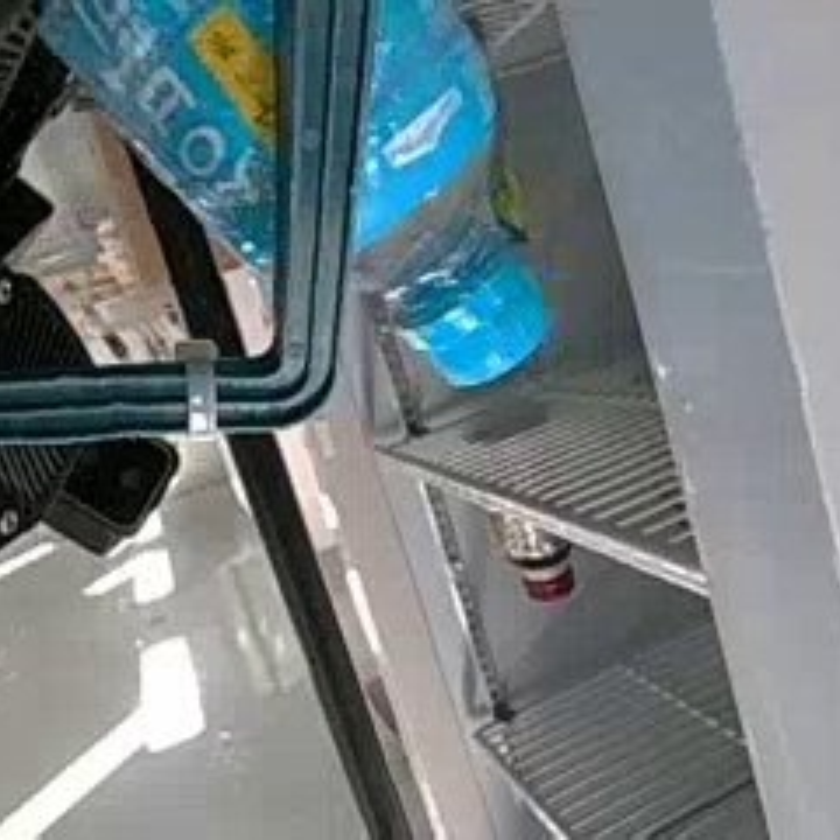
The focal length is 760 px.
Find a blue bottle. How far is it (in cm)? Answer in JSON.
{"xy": [176, 61], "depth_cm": 12.4}
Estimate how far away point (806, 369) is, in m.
0.146
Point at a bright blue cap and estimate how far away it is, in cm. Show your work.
Position in the image: (484, 337)
Edges: (438, 367), (540, 287)
Size in the image = sqrt((540 - 438)^2 + (367 - 287)^2) = 130 px
Actual size: about 2.9 cm
Distance from the camera = focal length * actual size / size in the image = 760 * 2.9 / 130 = 17.0 cm
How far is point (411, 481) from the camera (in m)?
0.660
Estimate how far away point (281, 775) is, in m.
0.764
